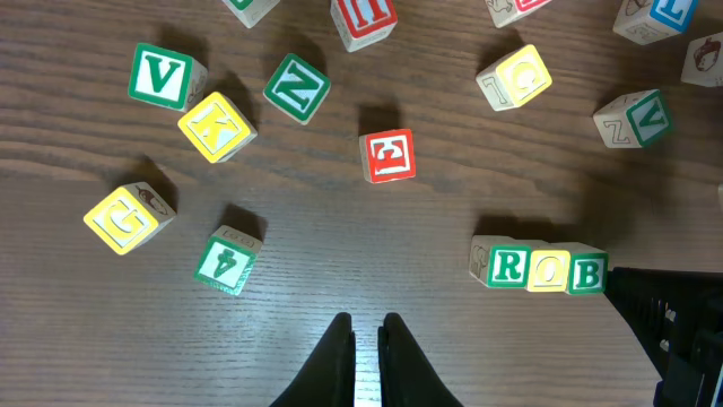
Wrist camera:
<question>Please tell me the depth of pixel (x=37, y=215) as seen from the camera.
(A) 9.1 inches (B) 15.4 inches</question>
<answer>(A) 9.1 inches</answer>
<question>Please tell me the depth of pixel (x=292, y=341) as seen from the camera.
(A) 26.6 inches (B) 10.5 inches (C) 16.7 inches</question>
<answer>(B) 10.5 inches</answer>
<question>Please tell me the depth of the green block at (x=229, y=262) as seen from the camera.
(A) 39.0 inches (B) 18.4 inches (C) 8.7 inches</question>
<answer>(C) 8.7 inches</answer>
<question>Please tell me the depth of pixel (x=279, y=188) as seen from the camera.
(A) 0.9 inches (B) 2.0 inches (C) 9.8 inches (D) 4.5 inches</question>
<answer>(C) 9.8 inches</answer>
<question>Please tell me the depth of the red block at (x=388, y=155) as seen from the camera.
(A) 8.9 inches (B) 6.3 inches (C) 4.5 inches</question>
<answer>(A) 8.9 inches</answer>
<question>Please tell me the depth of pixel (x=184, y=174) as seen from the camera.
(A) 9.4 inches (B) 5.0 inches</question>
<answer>(A) 9.4 inches</answer>
